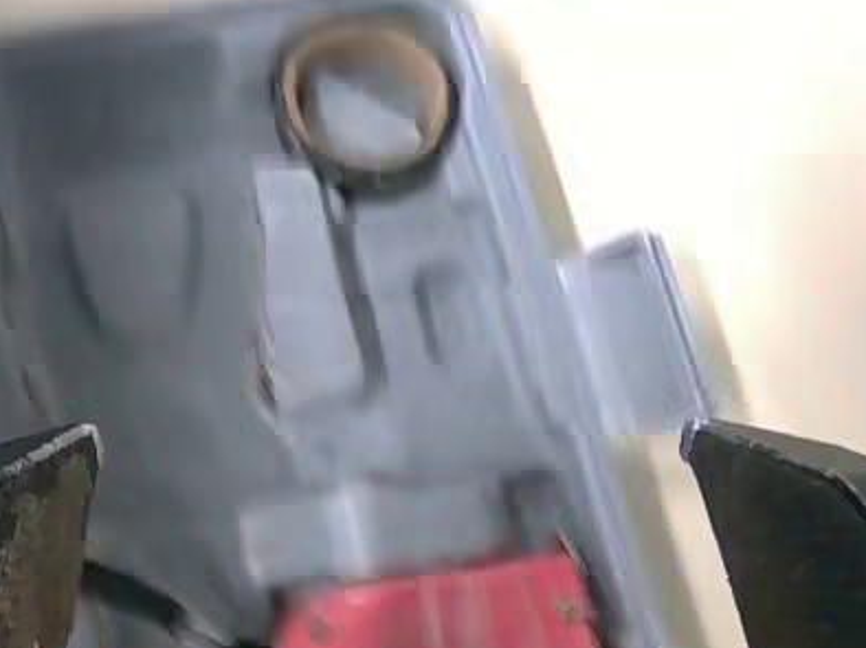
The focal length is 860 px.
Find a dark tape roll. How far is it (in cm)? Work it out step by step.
Location: (385, 47)
Endpoints: (301, 37), (430, 166)
Span in the image = sqrt((430 - 301)^2 + (166 - 37)^2) = 182 px
True span ≈ 4.2 cm
Depth = focal length * true span / span in the image = 860 * 4.2 / 182 = 19.8 cm
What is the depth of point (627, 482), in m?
0.18
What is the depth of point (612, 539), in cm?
16.9
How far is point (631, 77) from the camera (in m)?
0.21
